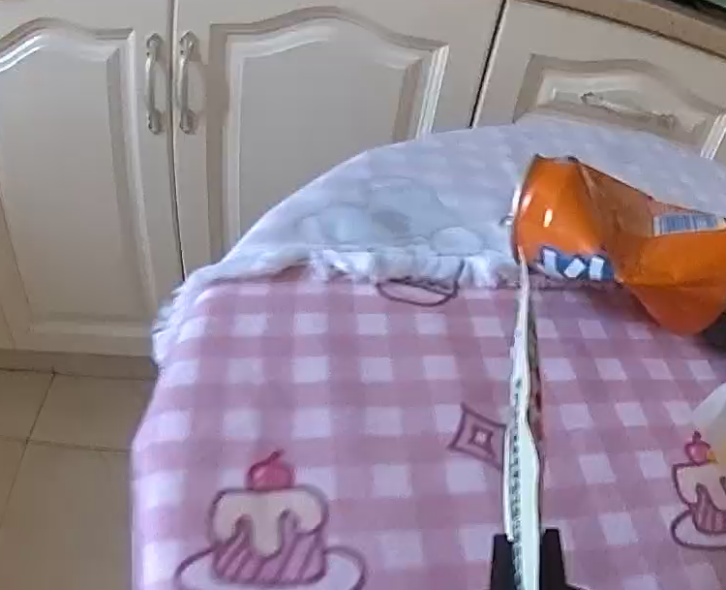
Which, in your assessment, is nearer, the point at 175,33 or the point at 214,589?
the point at 214,589

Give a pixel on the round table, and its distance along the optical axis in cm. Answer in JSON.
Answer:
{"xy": [341, 414], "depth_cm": 20.2}

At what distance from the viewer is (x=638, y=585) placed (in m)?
0.154

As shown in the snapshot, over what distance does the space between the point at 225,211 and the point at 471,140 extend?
56.2 centimetres

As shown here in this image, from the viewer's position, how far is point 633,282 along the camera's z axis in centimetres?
21.3

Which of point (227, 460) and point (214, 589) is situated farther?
point (227, 460)

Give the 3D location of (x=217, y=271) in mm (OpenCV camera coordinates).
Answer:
(-64, -12, 257)

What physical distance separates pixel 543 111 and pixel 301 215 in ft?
1.835

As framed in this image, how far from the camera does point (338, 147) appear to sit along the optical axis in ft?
2.637

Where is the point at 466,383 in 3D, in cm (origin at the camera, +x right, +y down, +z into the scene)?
(3.8, 3.3, 21.8)

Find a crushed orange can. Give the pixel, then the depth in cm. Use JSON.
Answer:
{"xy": [631, 244], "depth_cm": 23.1}

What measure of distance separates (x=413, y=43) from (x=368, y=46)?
5.6 cm

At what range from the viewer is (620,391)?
22.0 centimetres

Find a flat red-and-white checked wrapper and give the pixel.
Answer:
(525, 433)

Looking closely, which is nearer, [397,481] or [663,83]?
[397,481]

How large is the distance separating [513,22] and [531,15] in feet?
0.081

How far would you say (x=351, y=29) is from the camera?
697 millimetres

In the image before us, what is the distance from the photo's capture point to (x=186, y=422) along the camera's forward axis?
195 mm

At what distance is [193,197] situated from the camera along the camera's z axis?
861 millimetres

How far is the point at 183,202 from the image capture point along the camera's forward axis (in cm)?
86.8
